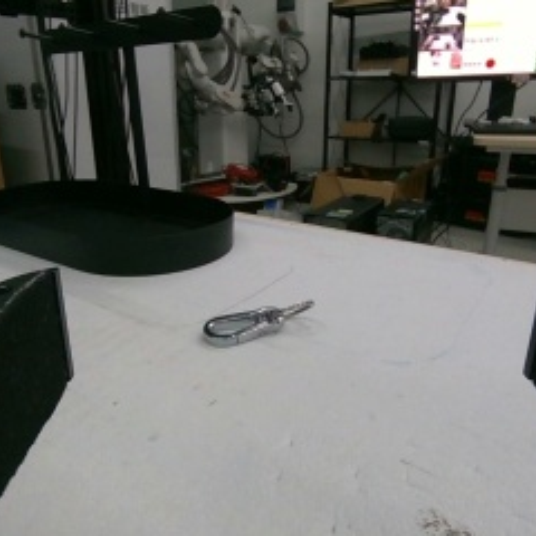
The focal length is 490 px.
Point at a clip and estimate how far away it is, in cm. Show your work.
Pixel: (253, 322)
Edge pixels: (203, 335), (295, 316)
Apparent size = √((295 - 203)² + (335 - 316)²) = 94 px
Real size ≈ 5.6 cm
Distance from the camera = focal length · real size / apparent size = 490 · 5.6 / 94 = 29.2 cm
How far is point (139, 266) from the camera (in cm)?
36.9
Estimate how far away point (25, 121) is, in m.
2.244
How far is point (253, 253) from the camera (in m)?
0.417
